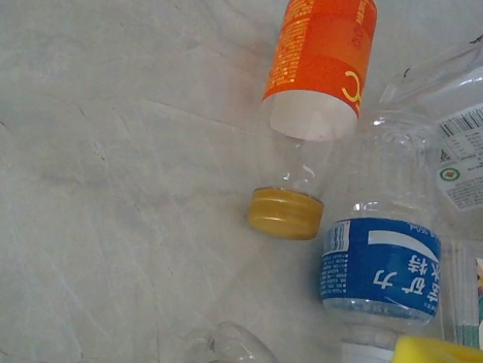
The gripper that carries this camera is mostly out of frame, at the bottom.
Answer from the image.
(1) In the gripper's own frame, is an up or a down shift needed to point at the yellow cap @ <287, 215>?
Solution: Down
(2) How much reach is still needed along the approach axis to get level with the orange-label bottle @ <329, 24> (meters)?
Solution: Around 0.185m
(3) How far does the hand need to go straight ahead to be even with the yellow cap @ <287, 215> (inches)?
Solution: Around 4.8in
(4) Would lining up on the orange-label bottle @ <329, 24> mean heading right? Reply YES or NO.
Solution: YES
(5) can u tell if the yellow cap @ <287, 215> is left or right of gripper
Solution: Right
